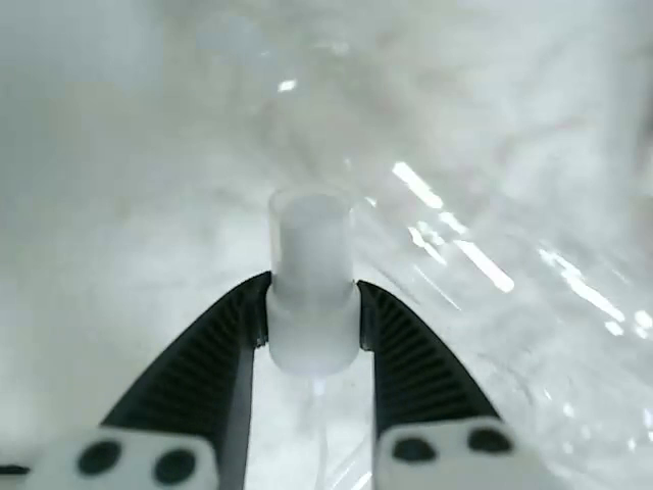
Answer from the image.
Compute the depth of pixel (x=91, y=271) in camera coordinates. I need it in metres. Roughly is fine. 0.16 m
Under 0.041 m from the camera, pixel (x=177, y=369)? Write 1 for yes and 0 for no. 0
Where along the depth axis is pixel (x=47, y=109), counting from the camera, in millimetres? 143 mm
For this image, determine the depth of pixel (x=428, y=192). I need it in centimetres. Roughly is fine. 16 cm
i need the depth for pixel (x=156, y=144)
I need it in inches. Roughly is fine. 6 in
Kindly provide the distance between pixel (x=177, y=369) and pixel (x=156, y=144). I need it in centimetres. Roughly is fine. 8 cm
